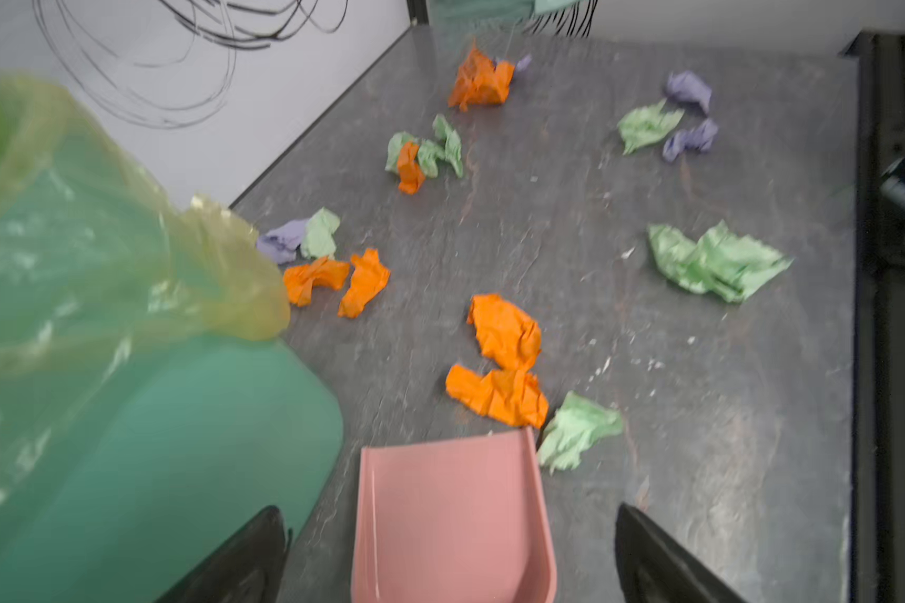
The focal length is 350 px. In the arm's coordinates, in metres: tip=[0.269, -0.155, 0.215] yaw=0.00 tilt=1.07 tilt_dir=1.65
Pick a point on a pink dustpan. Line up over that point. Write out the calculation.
Pink dustpan: at (453, 548)
Going straight down, the gripper lands at: (486, 558)
Error right in the picture ≈ -0.025 m
Error up in the picture ≈ 0.006 m
Picture right, in the arm's axes = (cos(yaw), sin(yaw)) = (cos(0.00), sin(0.00)) = (1.000, 0.000)
Picture up, in the arm's axes = (-sin(yaw), cos(yaw)) = (0.000, 1.000)
Move = error right × picture right + error up × picture up = -0.025 × (1.000, 0.000) + 0.006 × (0.000, 1.000) = (-0.025, 0.006) m
New position = tip + move = (0.269, -0.155) + (-0.025, 0.006) = (0.244, -0.149) m
Length of the move = √((-0.025)² + 0.006²) = 0.026 m
Lined up to begin with (within 0.02 m)? 0.026 ≥ 0.02, so no
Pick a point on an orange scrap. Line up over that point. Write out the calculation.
Orange scrap: at (368, 281)
Going straight down, the gripper lands at: (486, 558)
Error right in the picture ≈ -0.112 m
Error up in the picture ≈ 0.242 m
Picture right, in the arm's axes = (cos(yaw), sin(yaw)) = (cos(0.00), sin(0.00)) = (1.000, 0.000)
Picture up, in the arm's axes = (-sin(yaw), cos(yaw)) = (0.000, 1.000)
Move = error right × picture right + error up × picture up = -0.112 × (1.000, 0.000) + 0.242 × (0.000, 1.000) = (-0.112, 0.242) m
New position = tip + move = (0.269, -0.155) + (-0.112, 0.242) = (0.157, 0.087) m
Length of the move = √((-0.112)² + 0.242²) = 0.267 m
Lined up to begin with (within 0.02 m)? 0.267 ≥ 0.02, so no
